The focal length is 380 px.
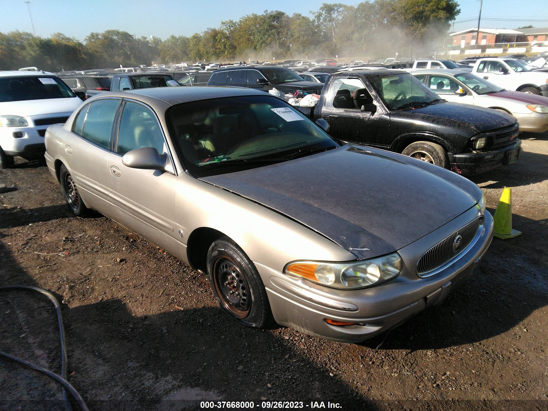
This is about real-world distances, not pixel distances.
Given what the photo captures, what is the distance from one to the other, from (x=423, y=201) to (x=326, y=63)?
37877 mm

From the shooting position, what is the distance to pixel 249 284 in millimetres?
2545

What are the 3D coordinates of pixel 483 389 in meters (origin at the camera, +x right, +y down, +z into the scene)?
(1.22, 1.07, 2.21)

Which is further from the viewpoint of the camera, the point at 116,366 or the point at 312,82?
the point at 312,82

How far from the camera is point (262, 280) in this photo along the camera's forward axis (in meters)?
2.46

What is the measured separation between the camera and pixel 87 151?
160 inches

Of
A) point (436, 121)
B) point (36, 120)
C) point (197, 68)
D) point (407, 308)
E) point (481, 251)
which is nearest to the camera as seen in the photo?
point (407, 308)

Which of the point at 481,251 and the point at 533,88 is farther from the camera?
the point at 533,88

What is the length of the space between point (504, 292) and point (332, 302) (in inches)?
72.9

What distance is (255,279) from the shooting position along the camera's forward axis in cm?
250

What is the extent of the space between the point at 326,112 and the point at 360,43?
67.8 metres

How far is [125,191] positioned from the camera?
3.54 meters

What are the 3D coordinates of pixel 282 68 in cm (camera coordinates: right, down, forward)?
(29, -445, 1242)

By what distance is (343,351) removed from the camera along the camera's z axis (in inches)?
101

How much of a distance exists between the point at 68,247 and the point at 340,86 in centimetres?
480

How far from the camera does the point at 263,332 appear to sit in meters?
2.77

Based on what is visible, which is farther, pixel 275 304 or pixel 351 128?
pixel 351 128

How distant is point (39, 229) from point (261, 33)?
250 ft

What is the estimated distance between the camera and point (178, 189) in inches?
116

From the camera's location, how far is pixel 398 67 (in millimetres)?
21734

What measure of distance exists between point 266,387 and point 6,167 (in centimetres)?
775

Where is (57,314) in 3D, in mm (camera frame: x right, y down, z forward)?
(-1699, 855, 3002)

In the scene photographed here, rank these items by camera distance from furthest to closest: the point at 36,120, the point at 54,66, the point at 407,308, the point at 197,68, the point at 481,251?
the point at 54,66
the point at 197,68
the point at 36,120
the point at 481,251
the point at 407,308
